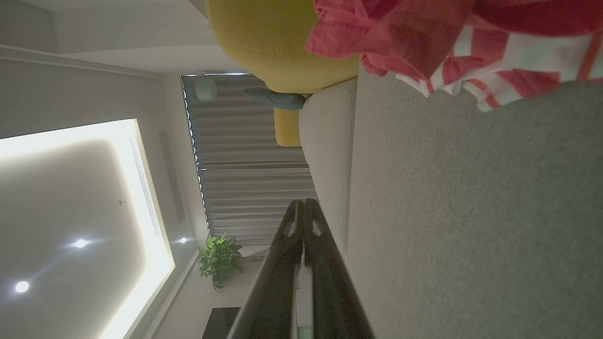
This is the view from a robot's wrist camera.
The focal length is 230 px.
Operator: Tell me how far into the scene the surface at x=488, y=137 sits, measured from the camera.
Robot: about 13 cm
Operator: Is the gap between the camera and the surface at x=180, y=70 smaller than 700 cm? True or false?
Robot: true
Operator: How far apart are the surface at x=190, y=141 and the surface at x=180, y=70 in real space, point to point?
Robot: about 116 cm
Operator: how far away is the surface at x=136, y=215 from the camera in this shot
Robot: about 280 cm
